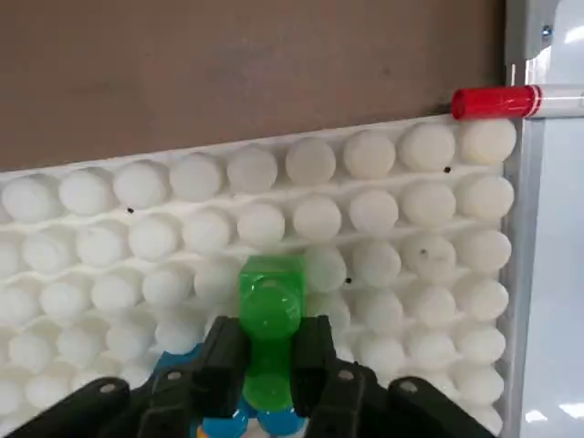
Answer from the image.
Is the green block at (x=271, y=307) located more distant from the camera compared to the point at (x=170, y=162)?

no

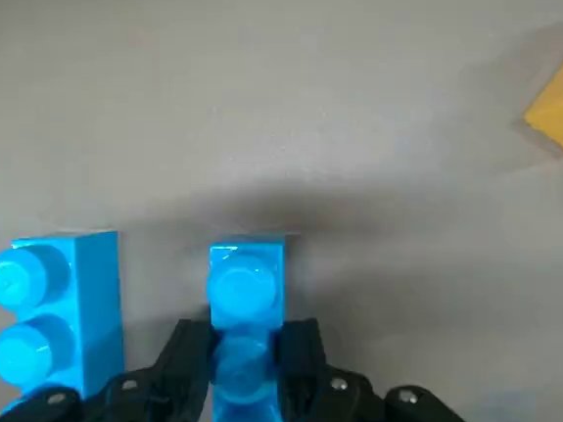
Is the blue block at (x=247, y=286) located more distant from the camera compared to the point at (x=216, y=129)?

no

